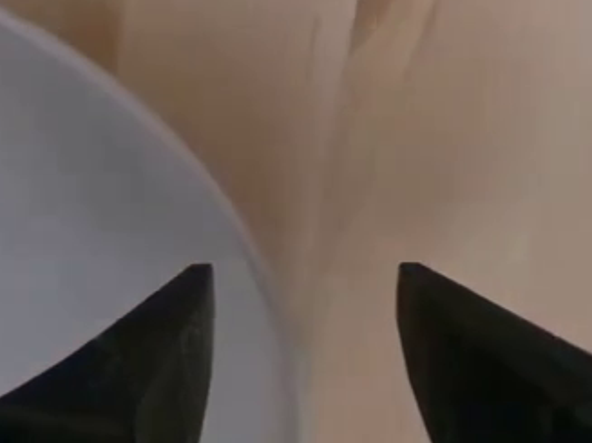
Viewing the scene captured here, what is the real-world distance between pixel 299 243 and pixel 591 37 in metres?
0.068

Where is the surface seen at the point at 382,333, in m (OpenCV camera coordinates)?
(0.019, 0.024, 0.132)

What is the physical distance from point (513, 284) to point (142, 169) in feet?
0.268

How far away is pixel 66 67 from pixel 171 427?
65 mm

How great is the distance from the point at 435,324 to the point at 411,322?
11mm

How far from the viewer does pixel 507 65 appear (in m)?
0.110

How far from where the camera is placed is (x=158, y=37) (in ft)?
0.341

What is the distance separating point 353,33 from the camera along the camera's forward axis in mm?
106

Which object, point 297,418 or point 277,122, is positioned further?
point 297,418

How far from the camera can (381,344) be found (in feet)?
0.436

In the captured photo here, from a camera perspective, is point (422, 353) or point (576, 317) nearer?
point (422, 353)

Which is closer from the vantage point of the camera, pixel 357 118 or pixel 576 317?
pixel 357 118

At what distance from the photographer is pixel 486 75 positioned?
0.364 feet

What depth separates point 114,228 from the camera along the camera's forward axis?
4.50 inches

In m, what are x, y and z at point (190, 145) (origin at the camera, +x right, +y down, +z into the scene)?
(-0.020, -0.015, 0.110)

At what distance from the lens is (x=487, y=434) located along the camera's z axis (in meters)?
0.076

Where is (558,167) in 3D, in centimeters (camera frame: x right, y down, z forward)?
(5.2, -1.1, 11.9)

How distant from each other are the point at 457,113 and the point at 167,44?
2.22 inches

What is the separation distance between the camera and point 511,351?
0.236 ft

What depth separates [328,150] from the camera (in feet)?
0.376

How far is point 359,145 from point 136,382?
6.7cm
